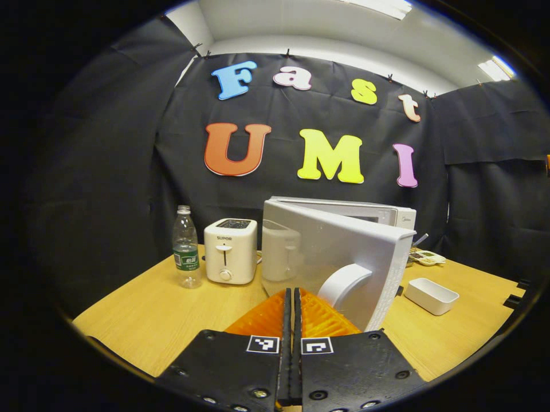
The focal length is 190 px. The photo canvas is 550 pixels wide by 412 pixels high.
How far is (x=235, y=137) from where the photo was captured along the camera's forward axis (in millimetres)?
786

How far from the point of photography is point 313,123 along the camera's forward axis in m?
0.806

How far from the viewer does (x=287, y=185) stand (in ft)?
2.658

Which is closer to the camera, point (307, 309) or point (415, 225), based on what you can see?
point (307, 309)

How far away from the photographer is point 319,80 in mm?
783

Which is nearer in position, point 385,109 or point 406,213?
point 406,213

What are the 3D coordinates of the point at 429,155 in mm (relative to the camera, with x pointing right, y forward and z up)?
(933, 784, 368)

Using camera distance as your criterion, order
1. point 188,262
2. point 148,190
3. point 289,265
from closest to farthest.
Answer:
point 289,265, point 188,262, point 148,190

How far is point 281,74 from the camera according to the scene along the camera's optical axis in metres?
0.768

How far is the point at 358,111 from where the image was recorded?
80.3 centimetres

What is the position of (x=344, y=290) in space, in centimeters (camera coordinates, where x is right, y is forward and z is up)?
(4.6, 10.7, -6.7)

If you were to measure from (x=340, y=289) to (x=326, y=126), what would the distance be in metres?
0.896

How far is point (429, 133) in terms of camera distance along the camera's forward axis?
779 millimetres

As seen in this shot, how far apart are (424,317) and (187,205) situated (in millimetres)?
947

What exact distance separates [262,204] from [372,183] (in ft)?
1.782

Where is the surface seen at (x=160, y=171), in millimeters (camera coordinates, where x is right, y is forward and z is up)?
(-570, 755, 187)

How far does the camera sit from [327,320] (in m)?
0.085

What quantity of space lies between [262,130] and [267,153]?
13.5 centimetres

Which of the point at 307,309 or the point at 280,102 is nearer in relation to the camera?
the point at 307,309

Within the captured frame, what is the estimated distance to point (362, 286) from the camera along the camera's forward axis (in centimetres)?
11.6

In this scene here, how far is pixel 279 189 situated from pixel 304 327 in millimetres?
746

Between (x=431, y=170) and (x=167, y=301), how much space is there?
4.437 ft

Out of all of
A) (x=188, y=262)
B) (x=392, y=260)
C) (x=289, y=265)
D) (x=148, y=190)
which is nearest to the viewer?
(x=392, y=260)
